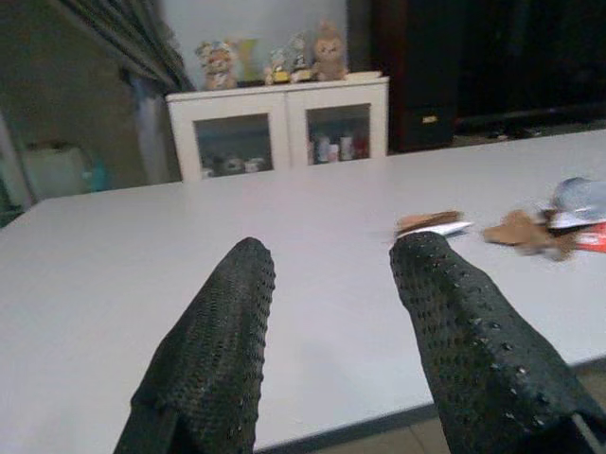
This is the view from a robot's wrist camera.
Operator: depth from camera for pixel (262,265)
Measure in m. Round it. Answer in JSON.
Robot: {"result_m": 0.09}
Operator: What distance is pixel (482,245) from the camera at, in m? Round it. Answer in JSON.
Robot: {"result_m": 0.47}
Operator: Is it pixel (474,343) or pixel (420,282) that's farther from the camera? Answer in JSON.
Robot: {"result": "pixel (420,282)"}
